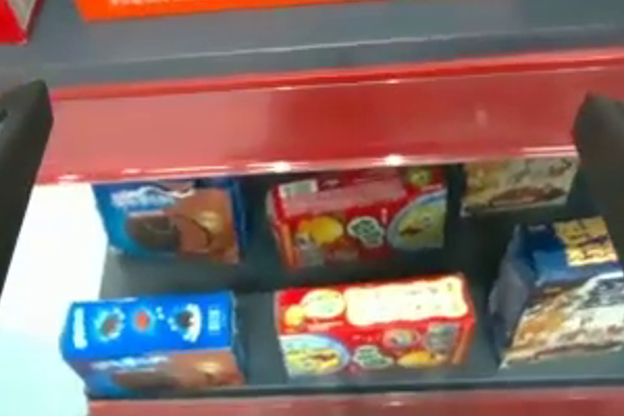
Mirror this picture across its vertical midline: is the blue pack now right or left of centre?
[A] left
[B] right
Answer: [B] right
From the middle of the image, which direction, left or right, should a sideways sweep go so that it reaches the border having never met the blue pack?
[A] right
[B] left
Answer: [A] right
